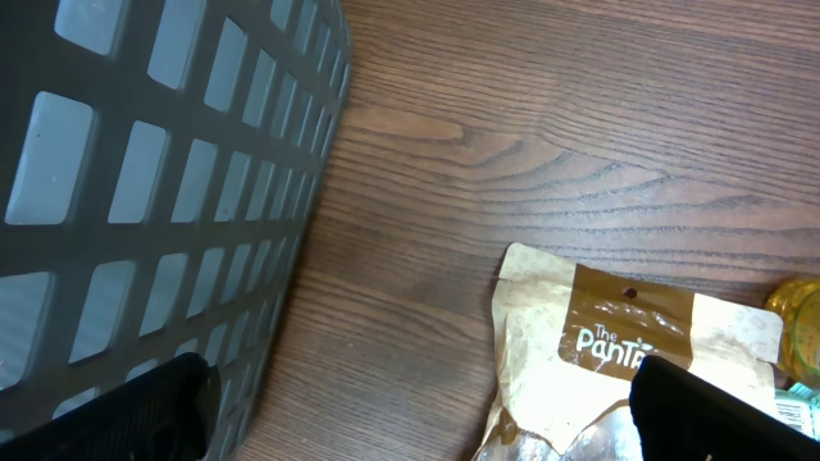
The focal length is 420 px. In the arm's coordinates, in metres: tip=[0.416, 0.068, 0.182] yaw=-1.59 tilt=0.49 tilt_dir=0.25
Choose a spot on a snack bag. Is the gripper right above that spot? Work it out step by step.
Snack bag: pixel (582, 319)
Spot straight below the gripper: (449, 287)
Offset right in the image ≈ 0.078 m
Offset up in the image ≈ -0.014 m
Image right, in the arm's axes = (cos(yaw), sin(yaw)) = (cos(-1.59), sin(-1.59)) = (-0.019, -1.000)
Image up, in the arm's axes = (-sin(yaw), cos(yaw)) = (1.000, -0.019)
Move = offset right × image right + offset up × image up = 0.078 × (-0.019, -1.000) + (-0.014) × (1.000, -0.019) = (-0.015, -0.078) m
New position = tip + move = (0.416, 0.068) + (-0.015, -0.078) = (0.401, -0.010) m
Length of the move = √((-0.015)² + (-0.078)²) = 0.079 m
Lined up (within 0.02 m)? 0.079 ≥ 0.02, so no
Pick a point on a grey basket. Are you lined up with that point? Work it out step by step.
Grey basket: pixel (172, 96)
Spot straight below the gripper: (449, 287)
Offset right in the image ≈ -0.066 m
Offset up in the image ≈ 0.070 m
Image right, in the arm's axes = (cos(yaw), sin(yaw)) = (cos(-1.59), sin(-1.59)) = (-0.019, -1.000)
Image up, in the arm's axes = (-sin(yaw), cos(yaw)) = (1.000, -0.019)
Move = offset right × image right + offset up × image up = -0.066 × (-0.019, -1.000) + 0.070 × (1.000, -0.019) = (0.071, 0.065) m
New position = tip + move = (0.416, 0.068) + (0.071, 0.065) = (0.487, 0.133) m
Length of the move = √(0.071² + 0.065²) = 0.096 m
Lined up (within 0.02 m)? 0.096 ≥ 0.02, so no
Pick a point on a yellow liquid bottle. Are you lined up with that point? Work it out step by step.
Yellow liquid bottle: pixel (792, 301)
Spot straight below the gripper: (449, 287)
Offset right in the image ≈ 0.193 m
Offset up in the image ≈ -0.002 m
Image right, in the arm's axes = (cos(yaw), sin(yaw)) = (cos(-1.59), sin(-1.59)) = (-0.019, -1.000)
Image up, in the arm's axes = (-sin(yaw), cos(yaw)) = (1.000, -0.019)
Move = offset right × image right + offset up × image up = 0.193 × (-0.019, -1.000) + (-0.002) × (1.000, -0.019) = (-0.006, -0.193) m
New position = tip + move = (0.416, 0.068) + (-0.006, -0.193) = (0.410, -0.125) m
Length of the move = √((-0.006)² + (-0.193)²) = 0.193 m
Lined up (within 0.02 m)? 0.193 ≥ 0.02, so no
